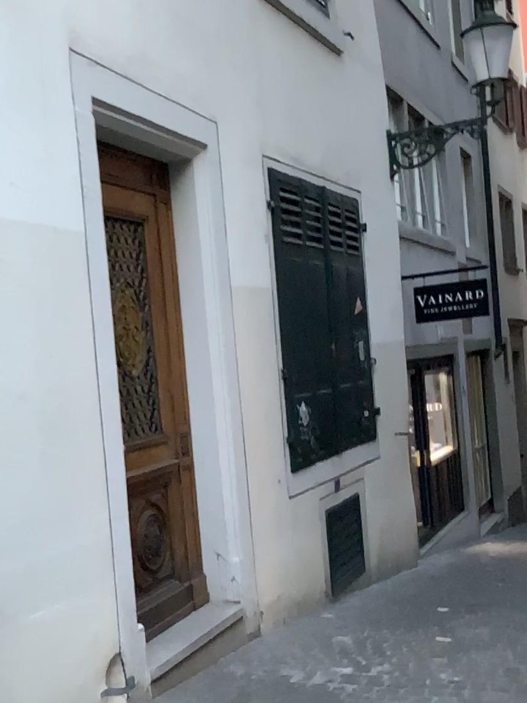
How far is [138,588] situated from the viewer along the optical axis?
4.76 metres

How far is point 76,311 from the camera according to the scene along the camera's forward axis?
14.0 feet

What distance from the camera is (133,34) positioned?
16.0 ft

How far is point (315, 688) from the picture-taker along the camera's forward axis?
4637 mm

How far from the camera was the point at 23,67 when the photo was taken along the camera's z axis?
13.0 feet

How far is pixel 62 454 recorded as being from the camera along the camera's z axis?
4083 millimetres

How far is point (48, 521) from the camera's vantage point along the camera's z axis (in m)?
3.93

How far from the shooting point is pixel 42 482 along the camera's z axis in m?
3.91

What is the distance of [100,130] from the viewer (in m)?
4.72
